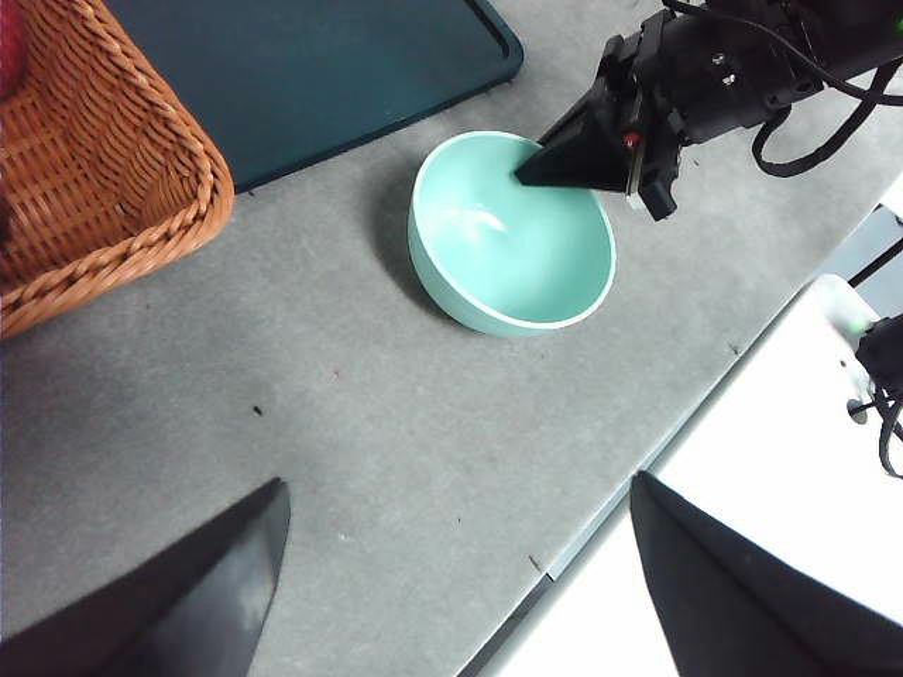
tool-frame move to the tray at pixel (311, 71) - left 9.3cm; up 8.7cm; forward 32.2cm
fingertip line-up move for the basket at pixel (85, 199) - left 17.9cm; up 2.7cm
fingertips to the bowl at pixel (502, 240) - 29.4cm
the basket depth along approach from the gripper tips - 20.3cm
